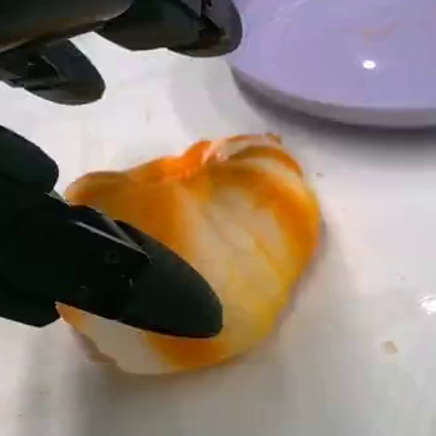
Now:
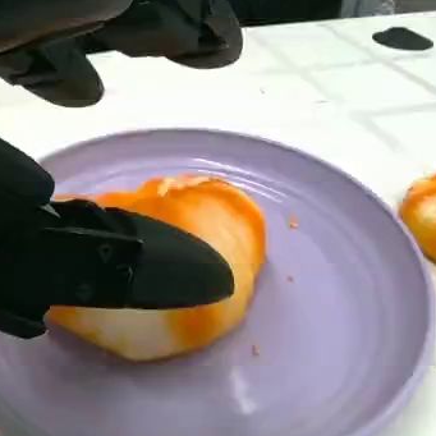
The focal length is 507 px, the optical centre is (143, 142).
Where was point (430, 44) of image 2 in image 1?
out of view
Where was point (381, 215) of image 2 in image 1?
out of view
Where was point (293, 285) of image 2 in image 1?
out of view
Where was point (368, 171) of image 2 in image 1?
out of view
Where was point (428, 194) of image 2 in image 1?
out of view
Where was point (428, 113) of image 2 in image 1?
out of view
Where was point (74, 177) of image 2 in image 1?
out of view
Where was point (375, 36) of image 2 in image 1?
out of view
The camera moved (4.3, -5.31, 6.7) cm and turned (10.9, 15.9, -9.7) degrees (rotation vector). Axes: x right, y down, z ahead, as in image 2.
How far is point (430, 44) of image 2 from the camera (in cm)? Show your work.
Match in image 1: out of view, so can't triangulate
Depth: about 54.7 cm
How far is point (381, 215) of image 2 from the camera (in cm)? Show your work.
Match in image 1: out of view, so can't triangulate
Depth: about 24.4 cm
